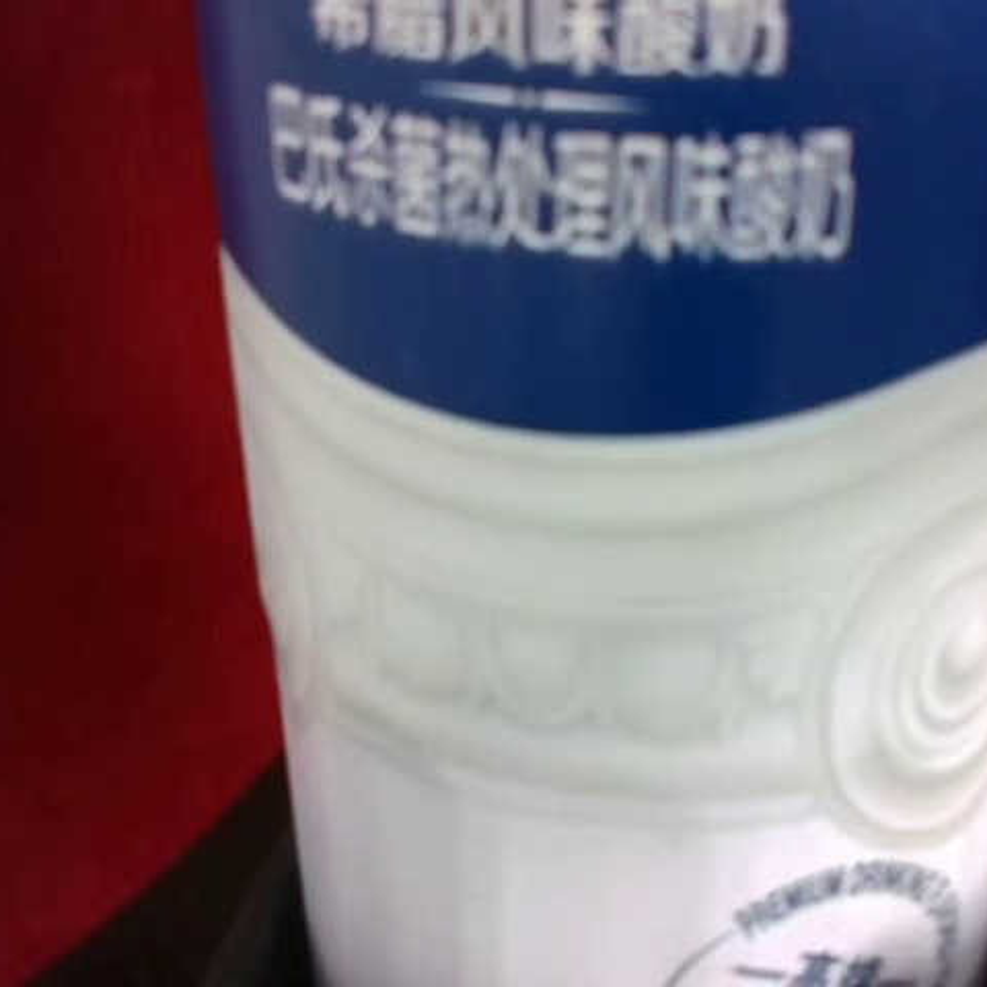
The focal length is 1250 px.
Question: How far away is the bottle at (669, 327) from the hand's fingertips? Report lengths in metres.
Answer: 0.070 m.

